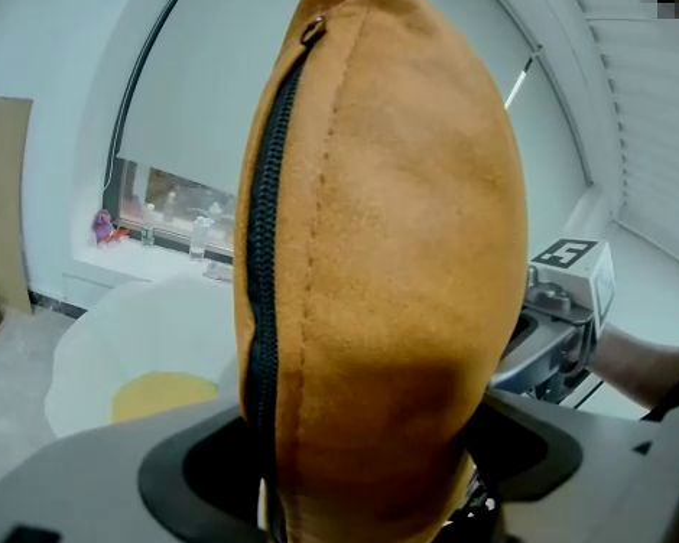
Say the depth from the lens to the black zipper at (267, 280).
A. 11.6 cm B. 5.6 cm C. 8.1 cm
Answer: B. 5.6 cm
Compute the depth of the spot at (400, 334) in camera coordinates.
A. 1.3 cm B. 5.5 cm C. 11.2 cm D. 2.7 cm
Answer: B. 5.5 cm
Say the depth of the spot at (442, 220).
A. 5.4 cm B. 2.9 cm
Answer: A. 5.4 cm
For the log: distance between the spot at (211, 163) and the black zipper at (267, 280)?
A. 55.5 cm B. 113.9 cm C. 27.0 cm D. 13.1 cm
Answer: B. 113.9 cm
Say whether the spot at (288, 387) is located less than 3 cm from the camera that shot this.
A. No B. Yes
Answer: A. No
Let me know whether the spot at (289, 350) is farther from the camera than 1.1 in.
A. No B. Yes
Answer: B. Yes
